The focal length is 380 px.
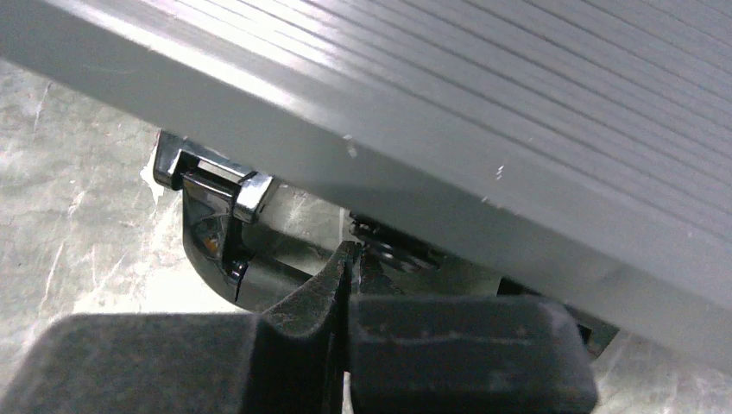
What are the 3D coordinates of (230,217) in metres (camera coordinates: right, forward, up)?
(-0.048, 0.125, -0.004)

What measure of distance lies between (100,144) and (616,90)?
0.599 feet

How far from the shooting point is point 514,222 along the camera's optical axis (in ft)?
0.22

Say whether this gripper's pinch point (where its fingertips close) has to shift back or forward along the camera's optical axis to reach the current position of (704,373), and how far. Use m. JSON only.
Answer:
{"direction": "forward", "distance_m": 0.025}

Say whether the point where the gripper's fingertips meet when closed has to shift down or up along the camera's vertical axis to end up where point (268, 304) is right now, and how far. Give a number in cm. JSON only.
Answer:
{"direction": "down", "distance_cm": 1.9}

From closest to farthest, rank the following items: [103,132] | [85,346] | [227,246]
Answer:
[85,346] → [227,246] → [103,132]

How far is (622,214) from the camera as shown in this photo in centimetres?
6.9

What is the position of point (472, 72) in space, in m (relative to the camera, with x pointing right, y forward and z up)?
(0.018, 0.067, 0.024)

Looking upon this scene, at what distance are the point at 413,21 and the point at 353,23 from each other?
0.01 m

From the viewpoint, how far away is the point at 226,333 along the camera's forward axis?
0.107 ft

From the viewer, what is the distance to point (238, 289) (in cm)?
14.1

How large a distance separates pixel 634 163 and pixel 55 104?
203 millimetres

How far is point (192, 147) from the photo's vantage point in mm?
112

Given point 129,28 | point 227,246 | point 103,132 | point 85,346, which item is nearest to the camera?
point 85,346

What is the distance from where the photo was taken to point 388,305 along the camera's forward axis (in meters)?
0.04

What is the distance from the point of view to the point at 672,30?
70mm

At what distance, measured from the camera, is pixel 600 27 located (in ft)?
0.23

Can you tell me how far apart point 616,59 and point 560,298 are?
48mm

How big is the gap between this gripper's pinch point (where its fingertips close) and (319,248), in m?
0.02

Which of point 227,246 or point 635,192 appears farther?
point 227,246

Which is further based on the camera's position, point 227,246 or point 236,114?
point 227,246

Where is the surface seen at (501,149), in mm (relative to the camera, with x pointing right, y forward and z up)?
(23, 67, 10)

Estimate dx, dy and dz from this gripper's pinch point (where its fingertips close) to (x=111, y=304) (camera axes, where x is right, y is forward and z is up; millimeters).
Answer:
(-106, 9, -24)

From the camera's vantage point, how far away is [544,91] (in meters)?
0.07

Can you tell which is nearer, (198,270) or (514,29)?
(514,29)

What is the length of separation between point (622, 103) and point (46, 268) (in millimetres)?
210

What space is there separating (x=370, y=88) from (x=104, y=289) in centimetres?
15.7
